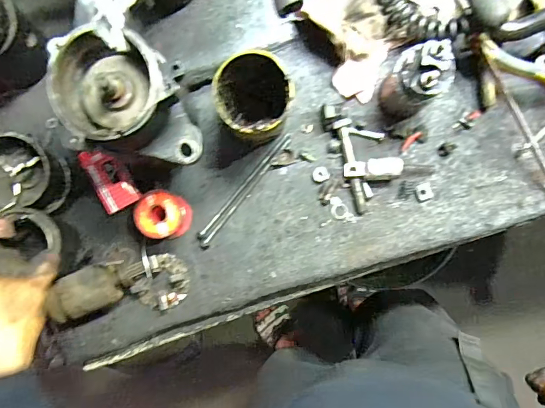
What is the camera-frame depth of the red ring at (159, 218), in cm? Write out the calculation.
Opposite edges: (132, 215), (192, 215)
Real size across the line of sight ≈ 7.1 cm
Size in pixels = 192 - 132 = 60 px
Focal length ≈ 410 px
Depth = focal length × real size / size in pixels = 410 × 7.1 / 60 = 48.5 cm
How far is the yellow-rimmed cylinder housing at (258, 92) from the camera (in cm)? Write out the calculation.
Opposite edges: (254, 50), (254, 145)
Real size across the line of sight ≈ 10.2 cm
Size in pixels = 145 - 50 = 95 px
Depth = focal length × real size / size in pixels = 410 × 10.2 / 95 = 44.0 cm
